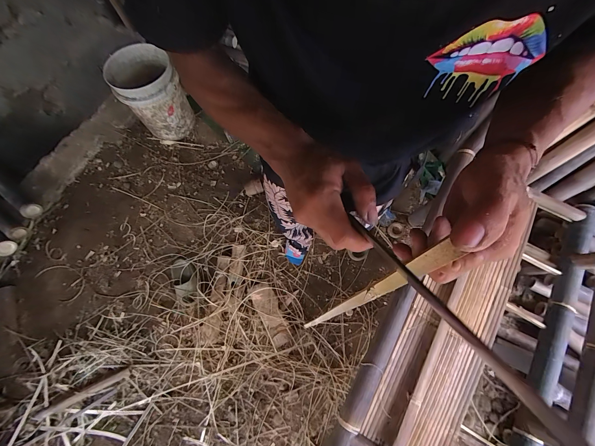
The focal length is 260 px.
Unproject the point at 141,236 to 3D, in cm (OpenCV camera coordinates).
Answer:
(-79.3, 6.9, 131.5)

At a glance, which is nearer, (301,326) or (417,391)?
(417,391)

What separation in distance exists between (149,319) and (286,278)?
2.152 feet

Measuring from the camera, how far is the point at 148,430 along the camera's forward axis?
1.075 meters

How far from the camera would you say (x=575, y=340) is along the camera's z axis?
35.83 inches

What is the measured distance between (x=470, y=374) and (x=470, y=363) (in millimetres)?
33

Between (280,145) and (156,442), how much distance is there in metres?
1.379

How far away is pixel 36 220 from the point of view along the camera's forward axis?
4.068ft

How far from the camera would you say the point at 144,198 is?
1370mm

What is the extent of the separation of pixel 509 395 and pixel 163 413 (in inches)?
57.37

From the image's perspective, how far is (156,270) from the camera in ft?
4.182

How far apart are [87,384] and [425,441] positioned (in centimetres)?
130.6

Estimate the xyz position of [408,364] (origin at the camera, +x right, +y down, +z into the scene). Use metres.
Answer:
(0.376, 0.480, 0.880)

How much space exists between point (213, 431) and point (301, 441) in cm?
36.7

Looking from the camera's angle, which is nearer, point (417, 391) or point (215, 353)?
point (417, 391)

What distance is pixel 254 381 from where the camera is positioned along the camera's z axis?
1.116m

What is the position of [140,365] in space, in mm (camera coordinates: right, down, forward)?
(-681, 619, 1123)

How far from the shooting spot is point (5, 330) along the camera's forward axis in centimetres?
113.5

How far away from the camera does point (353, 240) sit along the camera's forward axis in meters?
0.226

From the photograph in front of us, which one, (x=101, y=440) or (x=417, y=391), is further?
(x=101, y=440)

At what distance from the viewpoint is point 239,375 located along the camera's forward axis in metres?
1.114
